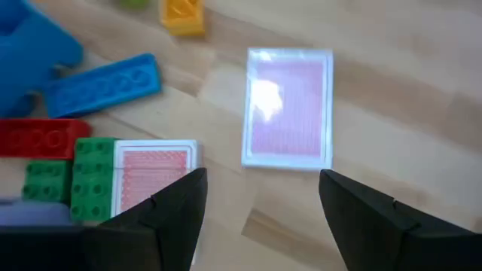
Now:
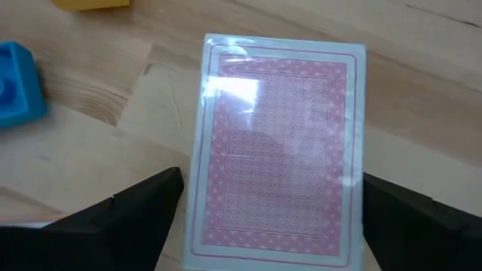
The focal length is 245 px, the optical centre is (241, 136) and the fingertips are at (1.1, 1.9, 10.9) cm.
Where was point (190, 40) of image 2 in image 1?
[238, 50]
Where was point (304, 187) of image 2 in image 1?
[302, 127]
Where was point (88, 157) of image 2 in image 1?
[183, 114]
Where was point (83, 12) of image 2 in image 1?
[181, 35]
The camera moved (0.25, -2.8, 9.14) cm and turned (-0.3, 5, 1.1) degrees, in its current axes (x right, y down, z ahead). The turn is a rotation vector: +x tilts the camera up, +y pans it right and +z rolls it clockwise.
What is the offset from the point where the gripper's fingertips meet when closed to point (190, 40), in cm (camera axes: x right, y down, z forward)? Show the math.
Same point in image 1: (238, 50)
Lens distortion: small
With the camera's turn undone = (238, 50) rotated by (0.3, -5, -1.1) degrees = (215, 48)
Shift in x = 215 − 190 = 25 px
Pixels from centre = 215 − 241 = -26 px
Depth = (focal length × move right − pixels from centre × move ahead) / shift = (245 × 0.25 − (-26) × 9.14) / 25 = (61.25 − (-237.64)) / 25 = 298.89 / 25 = 12.0 cm
Right of the camera = (x − centre x) × depth / focal length = (190 − 241) × 12.0 / 245 = -2.5 cm
Down from the camera = (y − centre y) × depth / focal length = (40 − 136) × 12.0 / 245 = -4.7 cm
Offset = (right, down, depth) − fingertips = (-2.5, -4.7, 12.0) − (1.1, 1.9, 10.9) = (-3.6, -6.6, 1.1) cm
If I closed now, would that point be between the fingertips? no
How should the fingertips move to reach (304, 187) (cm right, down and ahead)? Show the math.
Same point in image 1: (302, 127)
Lens distortion: small
With the camera's turn undone = (302, 127) rotated by (0.3, -5, -1.1) degrees = (280, 125)
Shift in y = 125 − 187 = -62 px
Pixels from centre = 125 − 136 = -11 px
Depth = (focal length × move down − pixels from centre × move ahead) / shift = (245 × (-2.8) − (-11) × 9.14) / (-62) = (-686 − (-100.54)) / (-62) = -585.46 / (-62) = 9.4 cm
Right of the camera = (x − centre x) × depth / focal length = (304 − 241) × 9.4 / 245 = 2.4 cm
Down from the camera = (y − centre y) × depth / focal length = (187 − 136) × 9.4 / 245 = 2.0 cm
Offset = (right, down, depth) − fingertips = (2.4, 2.0, 9.4) − (1.1, 1.9, 10.9) = (1.3, 0.1, -1.5) cm
If I closed now, would that point be between the fingertips? yes
